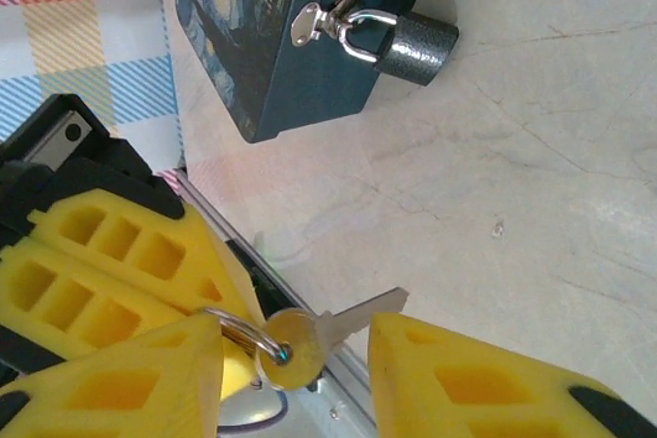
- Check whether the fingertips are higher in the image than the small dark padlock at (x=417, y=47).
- no
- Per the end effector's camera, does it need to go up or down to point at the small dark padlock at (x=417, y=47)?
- up
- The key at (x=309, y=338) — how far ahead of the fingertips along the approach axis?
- 0.3 inches
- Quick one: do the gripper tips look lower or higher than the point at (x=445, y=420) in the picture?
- higher
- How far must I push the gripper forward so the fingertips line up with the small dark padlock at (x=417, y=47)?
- 5.8 inches
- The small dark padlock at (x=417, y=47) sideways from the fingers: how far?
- right 2.2 inches
